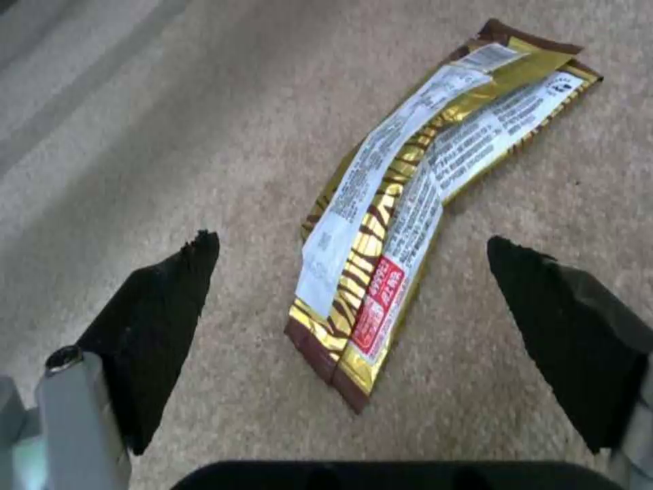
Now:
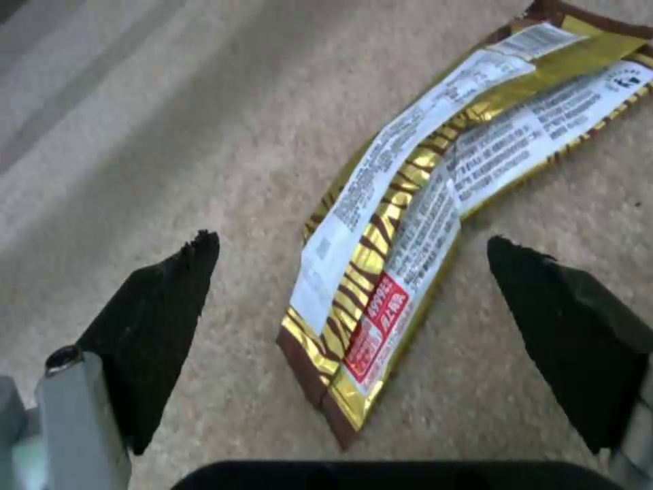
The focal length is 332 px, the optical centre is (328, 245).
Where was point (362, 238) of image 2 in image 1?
[362, 227]
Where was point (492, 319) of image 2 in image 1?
[474, 287]
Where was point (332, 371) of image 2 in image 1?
[340, 347]
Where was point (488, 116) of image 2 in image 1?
[459, 117]
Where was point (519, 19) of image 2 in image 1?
[474, 40]
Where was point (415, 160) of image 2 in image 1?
[403, 157]
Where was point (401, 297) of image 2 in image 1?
[398, 274]
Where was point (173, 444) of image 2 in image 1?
[190, 440]
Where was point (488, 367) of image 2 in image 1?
[474, 326]
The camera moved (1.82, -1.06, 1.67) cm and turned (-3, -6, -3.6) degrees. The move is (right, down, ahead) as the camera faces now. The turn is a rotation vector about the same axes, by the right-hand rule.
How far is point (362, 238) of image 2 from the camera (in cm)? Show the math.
In image 1: (362, 227)
Lens distortion: small
With the camera's turn undone = (362, 227) rotated by (3, 6, 3.6) degrees = (399, 212)
Shift in x = 399 - 362 = 37 px
Pixels from centre = 399 - 328 = 71 px
Depth = (focal length * move right - pixels from centre * move ahead) / shift = (332 * 1.82 - 71 * 1.67) / 37 = (604.24 - 118.57) / 37 = 485.67 / 37 = 13.1 cm
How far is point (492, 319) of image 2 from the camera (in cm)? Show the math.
In image 1: (474, 287)
Lens distortion: small, but non-square pixels can throw off triangulation
Depth: about 13.1 cm
